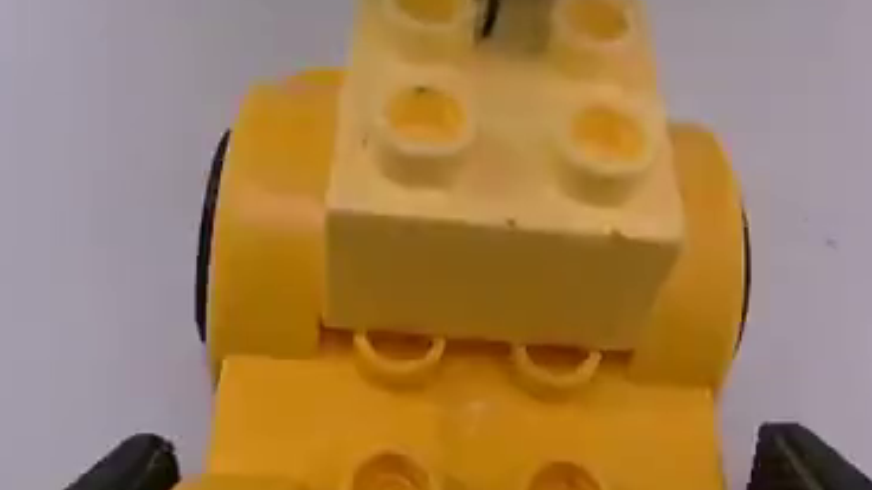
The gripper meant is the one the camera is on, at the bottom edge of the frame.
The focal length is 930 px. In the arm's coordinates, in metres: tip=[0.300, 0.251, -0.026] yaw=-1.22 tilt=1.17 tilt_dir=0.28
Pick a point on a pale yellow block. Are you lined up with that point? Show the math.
Pale yellow block: pixel (503, 252)
Going straight down, the gripper lands at: (476, 484)
Gap right in the image ~ -0.001 m
Gap up in the image ~ 0.013 m
Image right, in the arm's axes = (cos(yaw), sin(yaw)) = (cos(-1.22), sin(-1.22)) = (0.344, -0.939)
Image up, in the arm's axes = (-sin(yaw), cos(yaw)) = (0.939, 0.344)
Move = gap right * image right + gap up * image up = -0.001 * (0.344, -0.939) + 0.013 * (0.939, 0.344) = (0.012, 0.005) m
Goal = tip + move = (0.300, 0.251) + (0.012, 0.005) = (0.312, 0.256) m
Distance to move = sqrt(0.012**2 + 0.005**2) = 0.013 m
Lined up (within 0.02 m)? 0.013 < 0.02, so yes
